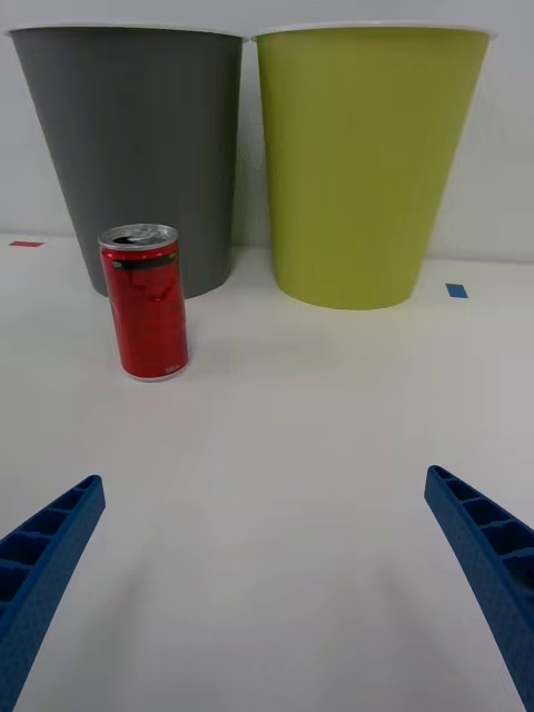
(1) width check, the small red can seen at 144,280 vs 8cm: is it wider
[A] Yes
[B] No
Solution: B
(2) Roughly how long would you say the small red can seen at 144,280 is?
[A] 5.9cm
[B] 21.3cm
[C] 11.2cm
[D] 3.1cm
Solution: C
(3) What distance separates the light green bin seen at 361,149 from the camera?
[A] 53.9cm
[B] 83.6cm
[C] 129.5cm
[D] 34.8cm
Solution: D
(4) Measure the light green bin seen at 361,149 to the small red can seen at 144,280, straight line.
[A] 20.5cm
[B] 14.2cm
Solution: A
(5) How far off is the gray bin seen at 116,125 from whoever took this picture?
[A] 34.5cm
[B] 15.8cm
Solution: A
